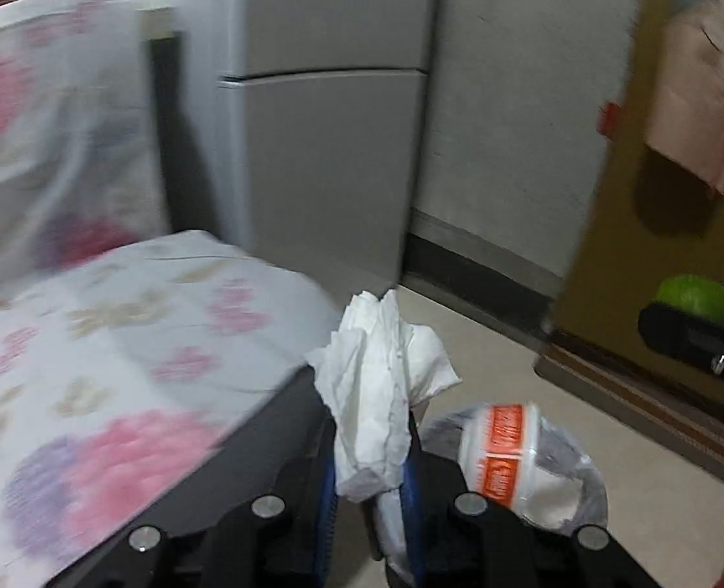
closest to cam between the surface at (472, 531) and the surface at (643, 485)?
the surface at (472, 531)
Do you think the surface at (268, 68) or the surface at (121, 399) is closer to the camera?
the surface at (121, 399)
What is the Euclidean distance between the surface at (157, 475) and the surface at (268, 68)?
~52.3 centimetres
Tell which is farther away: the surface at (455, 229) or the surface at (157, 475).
the surface at (455, 229)
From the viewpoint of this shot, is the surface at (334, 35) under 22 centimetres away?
no
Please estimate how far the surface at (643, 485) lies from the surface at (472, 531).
~91.5 centimetres
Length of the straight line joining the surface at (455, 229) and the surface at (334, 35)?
~63.4 centimetres
